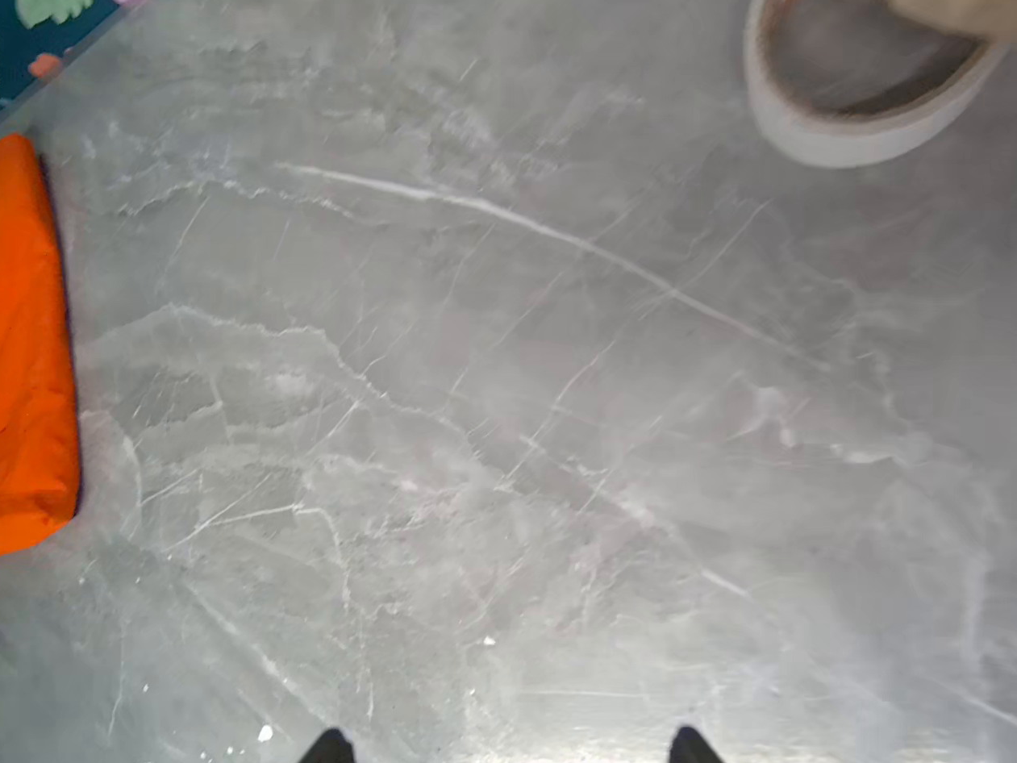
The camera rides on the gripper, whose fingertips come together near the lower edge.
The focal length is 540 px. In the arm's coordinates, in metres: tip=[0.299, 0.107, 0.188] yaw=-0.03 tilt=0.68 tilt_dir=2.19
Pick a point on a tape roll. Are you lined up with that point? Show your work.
Tape roll: pixel (826, 137)
Where the gripper would land if it went straight down: (665, 584)
Gap right in the image ≈ 0.068 m
Gap up in the image ≈ 0.170 m
Image right, in the arm's axes = (cos(yaw), sin(yaw)) = (cos(-0.03), sin(-0.03)) = (1.000, -0.030)
Image up, in the arm's axes = (-sin(yaw), cos(yaw)) = (0.030, 1.000)
Move = gap right × image right + gap up × image up = 0.068 × (1.000, -0.030) + 0.170 × (0.030, 1.000) = (0.073, 0.168) m
Target = tip + move = (0.299, 0.107) + (0.073, 0.168) = (0.372, 0.275) m
Distance to move = √(0.073² + 0.168²) = 0.183 m
Lined up (within 0.02 m)? 0.183 ≥ 0.02, so no
